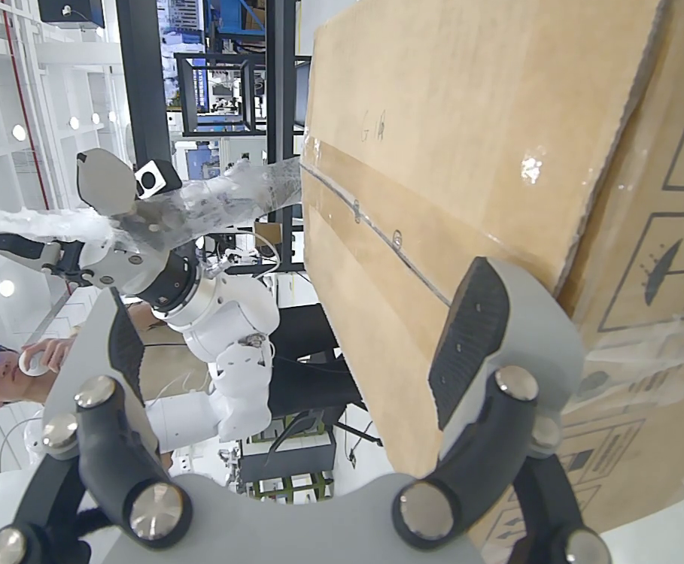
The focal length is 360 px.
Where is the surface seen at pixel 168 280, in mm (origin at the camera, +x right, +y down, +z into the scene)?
(-168, 4, 340)

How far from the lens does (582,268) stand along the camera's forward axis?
91 mm

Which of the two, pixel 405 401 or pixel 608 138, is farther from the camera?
pixel 405 401

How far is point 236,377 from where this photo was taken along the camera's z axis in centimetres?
46.1

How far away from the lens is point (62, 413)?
76 mm

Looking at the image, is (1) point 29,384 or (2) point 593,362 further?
(1) point 29,384

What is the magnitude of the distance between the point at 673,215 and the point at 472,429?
71mm

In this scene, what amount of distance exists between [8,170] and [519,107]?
5658 millimetres

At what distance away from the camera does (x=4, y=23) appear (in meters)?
3.36

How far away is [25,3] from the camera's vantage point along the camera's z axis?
10.503 feet

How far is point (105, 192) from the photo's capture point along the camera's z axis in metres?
0.26

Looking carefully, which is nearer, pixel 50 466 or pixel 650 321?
pixel 50 466

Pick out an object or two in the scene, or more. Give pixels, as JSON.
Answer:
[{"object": "crumpled clear tape strip", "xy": [217, 203]}]

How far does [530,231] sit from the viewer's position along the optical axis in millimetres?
102

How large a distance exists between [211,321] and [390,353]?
0.871 feet

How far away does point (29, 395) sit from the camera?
981 mm

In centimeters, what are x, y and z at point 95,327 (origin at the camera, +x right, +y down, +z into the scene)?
(-6.6, 1.3, 9.3)

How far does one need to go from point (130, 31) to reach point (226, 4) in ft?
10.47
